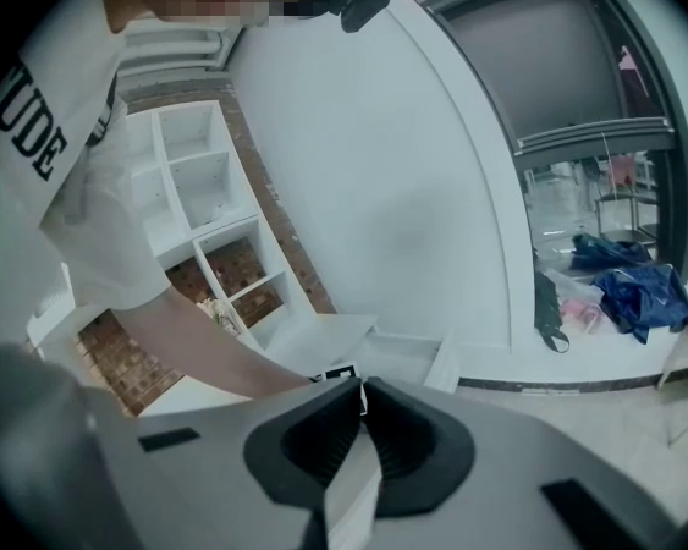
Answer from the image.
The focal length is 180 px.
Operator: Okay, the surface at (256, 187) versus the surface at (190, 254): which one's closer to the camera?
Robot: The surface at (190, 254)
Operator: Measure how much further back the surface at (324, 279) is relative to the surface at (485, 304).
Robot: Approx. 24.5 in
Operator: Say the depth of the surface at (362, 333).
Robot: Approx. 22.8 in
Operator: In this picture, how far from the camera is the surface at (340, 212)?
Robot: Approx. 34.6 in
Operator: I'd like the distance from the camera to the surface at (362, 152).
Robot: Approx. 26.3 in
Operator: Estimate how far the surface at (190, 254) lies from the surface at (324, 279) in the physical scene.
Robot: Approx. 30.6 in
